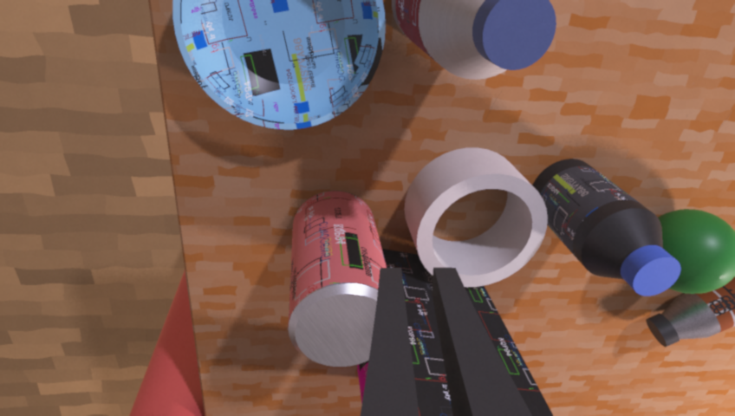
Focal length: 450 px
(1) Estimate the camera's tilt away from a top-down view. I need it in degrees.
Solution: 30
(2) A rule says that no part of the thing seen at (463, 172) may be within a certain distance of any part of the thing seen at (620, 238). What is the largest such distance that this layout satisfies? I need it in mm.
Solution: 8
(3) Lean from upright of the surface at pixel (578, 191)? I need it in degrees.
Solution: 0
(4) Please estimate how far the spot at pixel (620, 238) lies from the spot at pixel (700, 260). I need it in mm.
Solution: 116
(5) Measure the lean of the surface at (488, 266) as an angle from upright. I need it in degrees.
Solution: 0
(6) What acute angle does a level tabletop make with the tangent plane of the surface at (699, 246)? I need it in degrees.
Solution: 50
